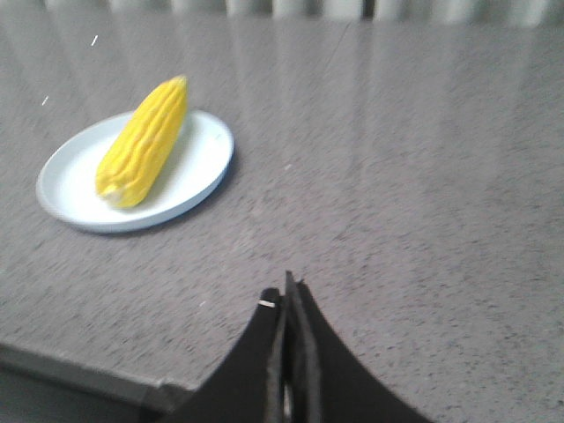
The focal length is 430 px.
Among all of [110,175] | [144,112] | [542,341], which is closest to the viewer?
[542,341]

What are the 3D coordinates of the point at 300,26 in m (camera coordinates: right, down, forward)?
(0.036, -0.288, 0.720)

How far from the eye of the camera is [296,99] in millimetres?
538

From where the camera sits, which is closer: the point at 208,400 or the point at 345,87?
the point at 208,400

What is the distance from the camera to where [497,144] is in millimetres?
438

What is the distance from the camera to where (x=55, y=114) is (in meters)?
0.552

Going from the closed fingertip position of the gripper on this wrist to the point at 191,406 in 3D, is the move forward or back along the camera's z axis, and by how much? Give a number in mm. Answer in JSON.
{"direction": "back", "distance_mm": 51}

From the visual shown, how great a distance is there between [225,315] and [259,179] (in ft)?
0.505

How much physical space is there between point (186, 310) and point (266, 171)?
16.9 centimetres

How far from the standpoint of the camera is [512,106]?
0.489 m

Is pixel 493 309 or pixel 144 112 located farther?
pixel 144 112

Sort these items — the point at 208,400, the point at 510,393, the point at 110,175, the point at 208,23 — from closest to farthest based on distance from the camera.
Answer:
1. the point at 208,400
2. the point at 510,393
3. the point at 110,175
4. the point at 208,23

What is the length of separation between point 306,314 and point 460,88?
50.8 cm

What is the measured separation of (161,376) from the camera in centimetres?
27.7

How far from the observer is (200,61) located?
0.644 meters

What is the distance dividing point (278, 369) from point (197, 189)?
0.346 metres

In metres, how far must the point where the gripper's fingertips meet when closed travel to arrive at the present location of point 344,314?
0.195

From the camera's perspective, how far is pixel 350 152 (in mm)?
445

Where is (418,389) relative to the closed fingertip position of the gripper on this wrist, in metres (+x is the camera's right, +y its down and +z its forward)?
(0.079, 0.079, 0.142)

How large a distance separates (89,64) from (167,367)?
0.537 meters

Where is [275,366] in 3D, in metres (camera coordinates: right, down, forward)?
(-0.001, 0.029, 0.077)

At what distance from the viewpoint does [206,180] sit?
42.0 cm

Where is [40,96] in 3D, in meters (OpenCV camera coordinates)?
(-0.323, -0.142, 0.594)

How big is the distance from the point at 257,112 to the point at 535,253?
32.5 cm

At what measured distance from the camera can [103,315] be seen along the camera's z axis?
31.5 cm

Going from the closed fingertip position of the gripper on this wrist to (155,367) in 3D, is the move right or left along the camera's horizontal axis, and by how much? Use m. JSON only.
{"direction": "left", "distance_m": 0.083}

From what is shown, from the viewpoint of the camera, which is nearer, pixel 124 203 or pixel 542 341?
pixel 542 341
